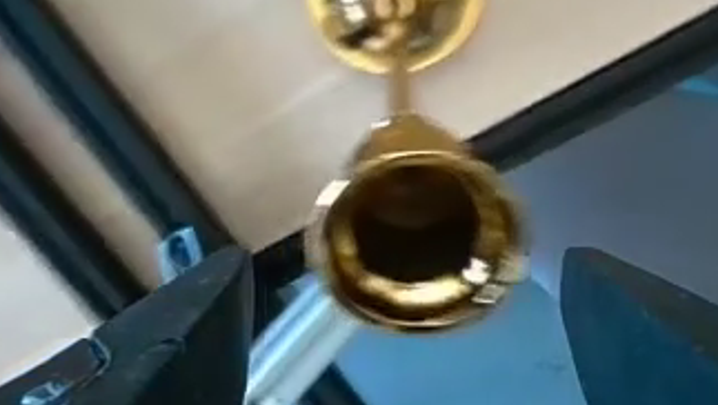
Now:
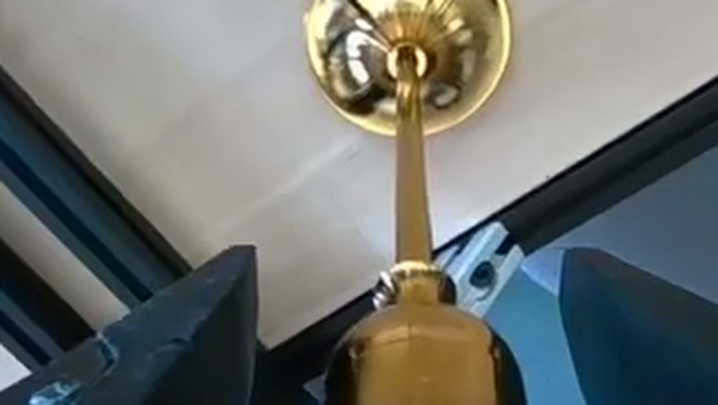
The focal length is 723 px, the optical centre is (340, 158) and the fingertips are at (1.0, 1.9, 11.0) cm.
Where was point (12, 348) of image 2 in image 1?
[22, 235]
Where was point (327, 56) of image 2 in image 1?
[325, 3]
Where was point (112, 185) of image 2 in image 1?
[126, 96]
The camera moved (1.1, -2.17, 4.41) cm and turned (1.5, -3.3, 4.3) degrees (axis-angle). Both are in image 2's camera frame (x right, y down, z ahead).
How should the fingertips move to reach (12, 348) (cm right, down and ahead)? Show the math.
Match in image 1: (22, 235)
Lens distortion: small
Corrected for the turn = (22, 235) rotated by (-1.5, 3.3, -4.3) degrees = (77, 274)
Parallax in y = 274 - 348 = -74 px
Pixels from centre = 274 - 158 = 116 px
Depth = (focal length * move down - pixels from centre * move ahead) / parallax = (723 * (-2.17) - 116 * 4.41) / (-74) = (-1568.91 - 511.56) / (-74) = -2080.47 / (-74) = 28.1 cm
Right of the camera: about -12.9 cm
Down from the camera: about 7.4 cm
Offset = (right, down, depth) - fingertips = (-12.9, 7.4, 28.1) - (1.0, 1.9, 11.0) = (-13.9, 5.5, 17.1) cm
Between the fingers? no
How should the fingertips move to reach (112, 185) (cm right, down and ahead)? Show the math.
Match in image 1: (126, 96)
Lens distortion: small
Corrected for the turn = (126, 96) rotated by (-1.5, 3.3, -4.3) degrees = (168, 130)
Parallax in x = 168 - 112 = 56 px
Pixels from centre = 168 - 340 = -172 px
Depth = (focal length * move right - pixels from centre * move ahead) / parallax = (723 * 1.1 - (-172) * 4.41) / 56 = (795.3 - (-758.52)) / 56 = 1553.82 / 56 = 27.7 cm
Right of the camera = (x - centre x) * depth / focal length = (112 - 340) * 27.7 / 723 = -8.7 cm
Down from the camera = (y - centre y) * depth / focal length = (185 - 158) * 27.7 / 723 = 1.0 cm
Offset = (right, down, depth) - fingertips = (-8.7, 1.0, 27.7) - (1.0, 1.9, 11.0) = (-9.7, -0.9, 16.7) cm
Between the fingers? no
